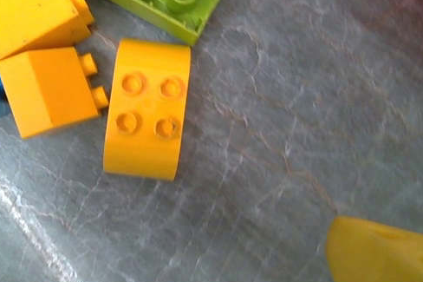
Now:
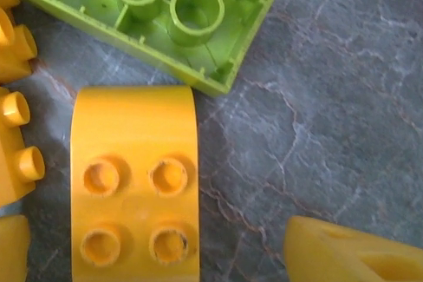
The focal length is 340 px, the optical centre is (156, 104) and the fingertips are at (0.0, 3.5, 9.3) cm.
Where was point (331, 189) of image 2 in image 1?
[285, 88]
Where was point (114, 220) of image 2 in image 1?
[135, 109]
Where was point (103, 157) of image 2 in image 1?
[133, 72]
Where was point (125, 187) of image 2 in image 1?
[144, 91]
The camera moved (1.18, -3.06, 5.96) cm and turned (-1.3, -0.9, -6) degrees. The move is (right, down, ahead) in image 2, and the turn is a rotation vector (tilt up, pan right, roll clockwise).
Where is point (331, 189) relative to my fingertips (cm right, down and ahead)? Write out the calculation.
Match in image 1: (285, 88)
Lens distortion: small
With the camera's turn undone = (285, 88) rotated by (1.3, 0.9, 6) degrees = (293, 94)
Disparity in y = 94 - 189 = -95 px
Pixels from centre = 94 - 104 = -10 px
Depth = (focal length × move down - pixels from centre × move ahead) / disparity = (340 × (-3.06) - (-10) × 5.96) / (-95) = (-1040.4 - (-59.6)) / (-95) = -980.8 / (-95) = 10.3 cm
Right of the camera = (x - centre x) × depth / focal length = (331 - 156) × 10.3 / 340 = 5.3 cm
Down from the camera = (y - centre y) × depth / focal length = (189 - 104) × 10.3 / 340 = 2.6 cm
Offset = (right, down, depth) - fingertips = (5.3, 2.6, 10.3) - (0.0, 3.5, 9.3) = (5.3, -0.9, 1.0) cm
Between the fingers? no
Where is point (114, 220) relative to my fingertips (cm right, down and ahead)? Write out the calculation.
Match in image 1: (135, 109)
Lens distortion: small
With the camera's turn undone = (135, 109) rotated by (1.3, 0.9, 6) degrees = (140, 99)
Disparity in y = 99 - 220 = -121 px
Pixels from centre = 99 - 104 = -5 px
Depth = (focal length × move down - pixels from centre × move ahead) / disparity = (340 × (-3.06) - (-5) × 5.96) / (-121) = (-1040.4 - (-29.8)) / (-121) = -1010.6 / (-121) = 8.4 cm
Right of the camera = (x - centre x) × depth / focal length = (114 - 156) × 8.4 / 340 = -1.0 cm
Down from the camera = (y - centre y) × depth / focal length = (220 - 104) × 8.4 / 340 = 2.9 cm
Offset = (right, down, depth) - fingertips = (-1.0, 2.9, 8.4) - (0.0, 3.5, 9.3) = (-1.0, -0.6, -0.9) cm
Between the fingers? maybe
